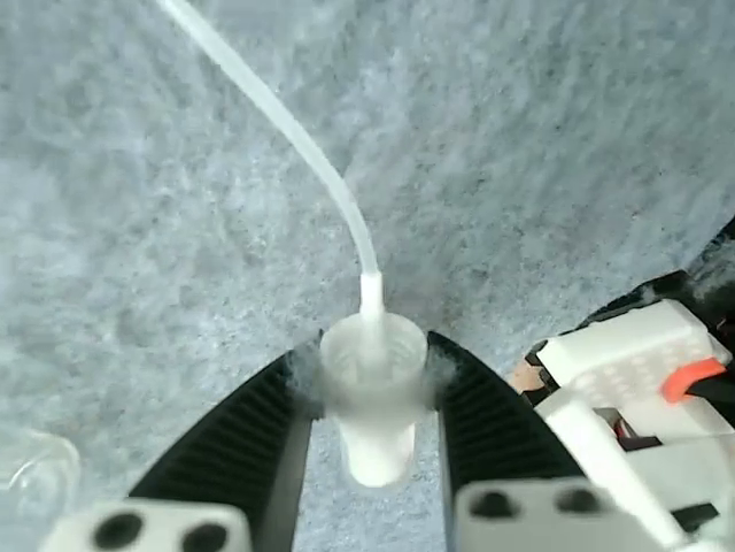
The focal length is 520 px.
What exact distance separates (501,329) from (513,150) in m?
0.063

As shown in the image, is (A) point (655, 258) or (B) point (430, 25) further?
(A) point (655, 258)

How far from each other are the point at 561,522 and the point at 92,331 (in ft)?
0.345

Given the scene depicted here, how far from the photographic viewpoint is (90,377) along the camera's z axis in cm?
13.0

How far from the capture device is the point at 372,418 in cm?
12.0

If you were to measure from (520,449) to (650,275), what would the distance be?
10.5cm

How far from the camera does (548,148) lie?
0.123 metres

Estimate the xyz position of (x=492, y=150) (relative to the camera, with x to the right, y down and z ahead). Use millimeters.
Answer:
(28, -29, 118)

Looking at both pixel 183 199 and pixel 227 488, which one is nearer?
pixel 227 488

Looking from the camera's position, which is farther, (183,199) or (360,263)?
(360,263)

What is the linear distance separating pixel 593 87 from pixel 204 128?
3.28 inches

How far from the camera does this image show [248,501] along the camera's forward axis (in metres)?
0.081

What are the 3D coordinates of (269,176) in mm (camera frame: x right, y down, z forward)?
(-20, -21, 107)

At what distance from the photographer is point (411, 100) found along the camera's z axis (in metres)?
0.104

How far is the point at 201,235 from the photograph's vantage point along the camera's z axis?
111 millimetres

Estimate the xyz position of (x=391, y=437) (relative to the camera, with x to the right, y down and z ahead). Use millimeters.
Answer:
(6, 39, 126)

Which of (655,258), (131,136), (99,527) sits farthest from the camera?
(655,258)

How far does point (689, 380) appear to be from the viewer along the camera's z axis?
0.593 feet

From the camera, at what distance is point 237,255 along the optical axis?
118 millimetres

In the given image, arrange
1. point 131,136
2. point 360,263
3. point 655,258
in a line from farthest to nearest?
point 655,258, point 360,263, point 131,136

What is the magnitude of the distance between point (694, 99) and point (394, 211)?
3.04 inches

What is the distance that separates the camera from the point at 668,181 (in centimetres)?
14.2

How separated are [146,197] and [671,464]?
0.179 m
